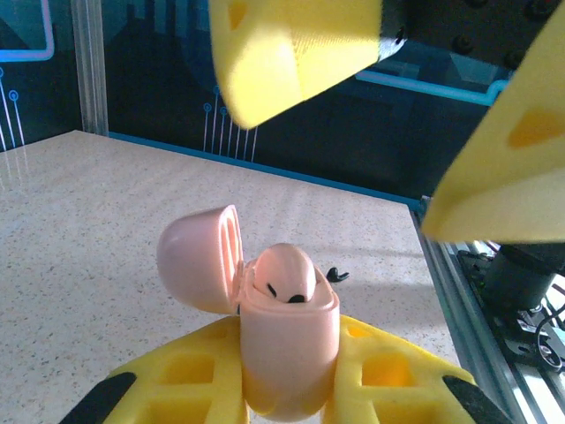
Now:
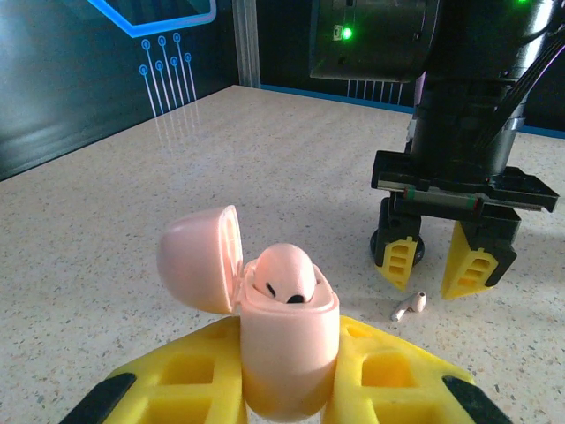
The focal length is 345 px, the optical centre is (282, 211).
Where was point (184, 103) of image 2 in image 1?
[6, 149]
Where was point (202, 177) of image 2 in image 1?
[35, 245]
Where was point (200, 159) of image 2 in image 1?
[32, 221]
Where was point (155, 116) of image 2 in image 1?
out of view
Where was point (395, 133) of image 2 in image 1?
[252, 191]
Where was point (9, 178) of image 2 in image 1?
out of view
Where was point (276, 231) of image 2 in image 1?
[135, 307]
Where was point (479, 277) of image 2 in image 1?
hidden
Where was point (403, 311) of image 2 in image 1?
hidden
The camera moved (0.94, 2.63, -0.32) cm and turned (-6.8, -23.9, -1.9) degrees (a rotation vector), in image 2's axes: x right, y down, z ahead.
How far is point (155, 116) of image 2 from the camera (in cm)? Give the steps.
Same point in image 1: out of view, so can't triangulate
Estimated depth ≈ 66.1 cm
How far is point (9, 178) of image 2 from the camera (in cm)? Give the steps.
Same point in image 1: out of view, so can't triangulate
Estimated depth ≈ 47.6 cm
